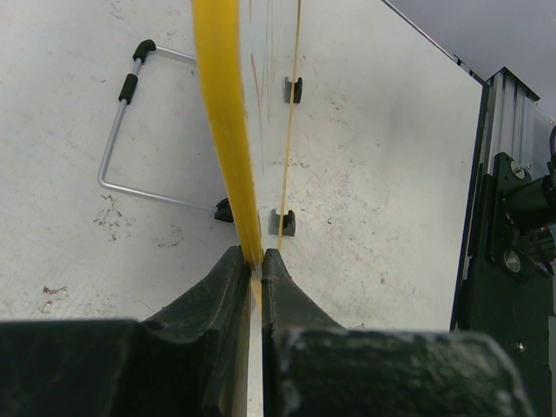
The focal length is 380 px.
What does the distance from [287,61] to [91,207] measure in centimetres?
27.7

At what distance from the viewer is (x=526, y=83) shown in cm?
68.0

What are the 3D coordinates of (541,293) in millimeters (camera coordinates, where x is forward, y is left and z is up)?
(498, -347, -112)

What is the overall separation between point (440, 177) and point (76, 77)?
0.428 meters

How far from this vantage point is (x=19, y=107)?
11.23 inches

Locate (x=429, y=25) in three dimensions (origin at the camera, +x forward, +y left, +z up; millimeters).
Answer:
(660, -264, 318)

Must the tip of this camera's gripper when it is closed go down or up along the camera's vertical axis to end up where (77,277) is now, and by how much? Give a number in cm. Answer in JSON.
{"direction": "down", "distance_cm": 3.0}

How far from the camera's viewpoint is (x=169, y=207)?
312 mm

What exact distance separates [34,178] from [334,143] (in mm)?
293

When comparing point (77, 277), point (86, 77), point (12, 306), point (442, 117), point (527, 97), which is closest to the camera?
point (12, 306)

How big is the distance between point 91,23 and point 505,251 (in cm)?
53.3

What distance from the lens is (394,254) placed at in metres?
0.408

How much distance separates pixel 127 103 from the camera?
0.327 m

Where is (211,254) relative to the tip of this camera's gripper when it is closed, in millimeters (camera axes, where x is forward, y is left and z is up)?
(164, 47, -20)

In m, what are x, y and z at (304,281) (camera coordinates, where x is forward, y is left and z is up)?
(0.345, -0.024, -0.067)

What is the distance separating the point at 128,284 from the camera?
276mm

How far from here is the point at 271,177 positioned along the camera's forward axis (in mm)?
370

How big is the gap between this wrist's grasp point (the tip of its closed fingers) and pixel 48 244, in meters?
0.191

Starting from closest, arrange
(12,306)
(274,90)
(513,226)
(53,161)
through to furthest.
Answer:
(12,306) < (53,161) < (274,90) < (513,226)

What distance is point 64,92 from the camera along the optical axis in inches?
12.04

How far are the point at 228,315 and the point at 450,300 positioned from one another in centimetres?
40.4

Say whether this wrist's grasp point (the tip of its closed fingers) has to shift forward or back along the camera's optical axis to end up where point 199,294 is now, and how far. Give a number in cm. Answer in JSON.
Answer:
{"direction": "back", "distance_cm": 5.6}

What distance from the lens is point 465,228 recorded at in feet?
1.575

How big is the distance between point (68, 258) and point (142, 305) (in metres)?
0.063

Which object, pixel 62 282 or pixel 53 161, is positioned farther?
pixel 53 161

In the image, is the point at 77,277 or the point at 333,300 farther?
the point at 333,300

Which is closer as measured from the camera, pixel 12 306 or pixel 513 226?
pixel 12 306
